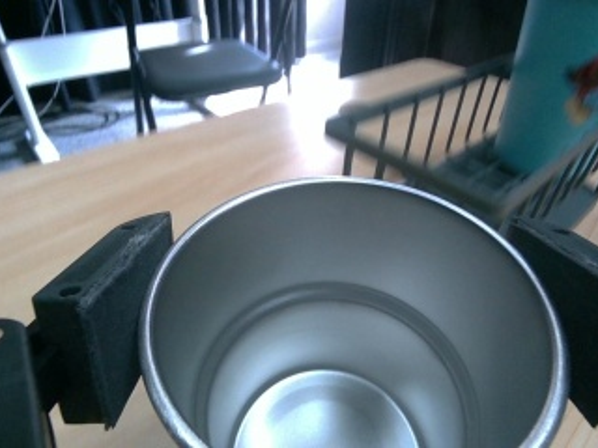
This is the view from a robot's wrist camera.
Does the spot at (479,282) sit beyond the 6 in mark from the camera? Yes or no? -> no
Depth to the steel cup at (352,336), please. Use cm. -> 12.2 cm.
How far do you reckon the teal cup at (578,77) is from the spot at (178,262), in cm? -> The distance is about 24.7 cm.
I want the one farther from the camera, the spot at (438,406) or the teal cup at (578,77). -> The teal cup at (578,77) is the farther one.
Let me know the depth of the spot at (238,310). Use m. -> 0.103 m, roughly.
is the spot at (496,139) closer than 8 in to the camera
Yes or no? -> no
